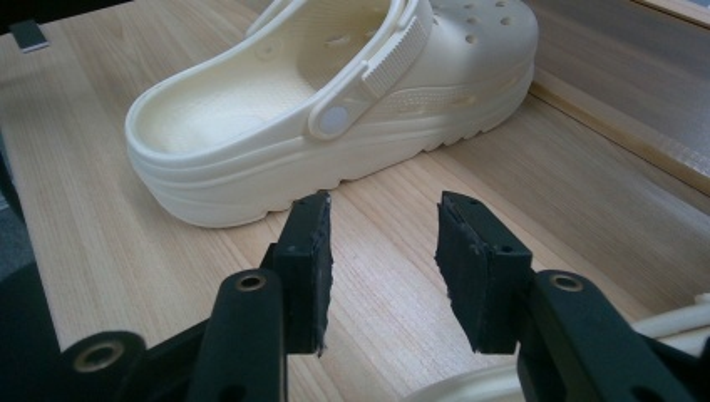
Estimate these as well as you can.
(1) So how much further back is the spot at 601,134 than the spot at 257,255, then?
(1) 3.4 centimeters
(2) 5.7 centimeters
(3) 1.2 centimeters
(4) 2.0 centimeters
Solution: 2
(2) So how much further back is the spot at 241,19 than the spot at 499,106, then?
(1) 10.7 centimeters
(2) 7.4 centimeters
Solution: 1
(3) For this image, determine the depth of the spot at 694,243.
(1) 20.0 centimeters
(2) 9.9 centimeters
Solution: 1
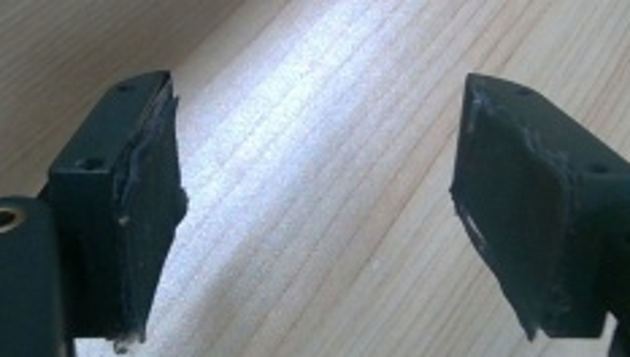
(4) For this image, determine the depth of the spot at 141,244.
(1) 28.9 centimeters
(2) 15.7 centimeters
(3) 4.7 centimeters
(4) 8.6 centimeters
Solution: 4
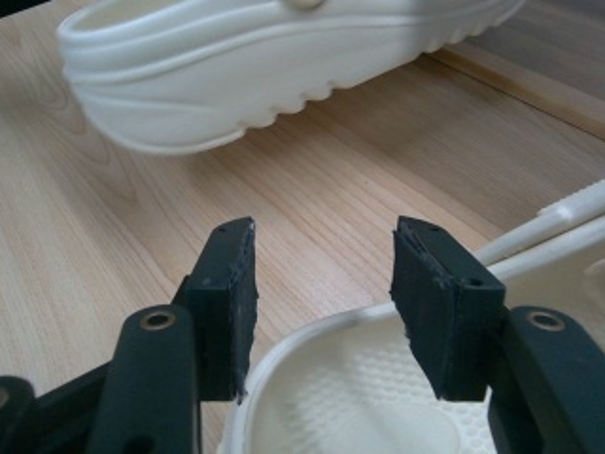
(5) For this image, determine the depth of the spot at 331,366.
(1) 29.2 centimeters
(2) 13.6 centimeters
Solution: 2
